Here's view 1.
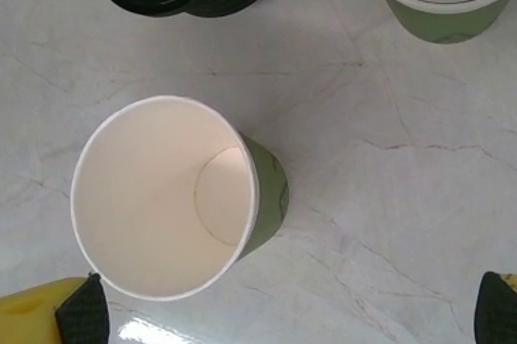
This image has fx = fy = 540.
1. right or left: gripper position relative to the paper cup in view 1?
right
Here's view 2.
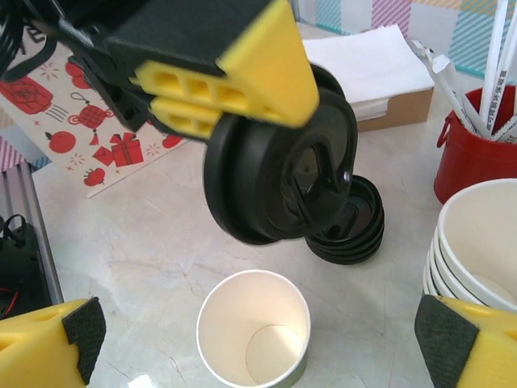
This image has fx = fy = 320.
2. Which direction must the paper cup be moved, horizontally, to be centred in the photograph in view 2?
left
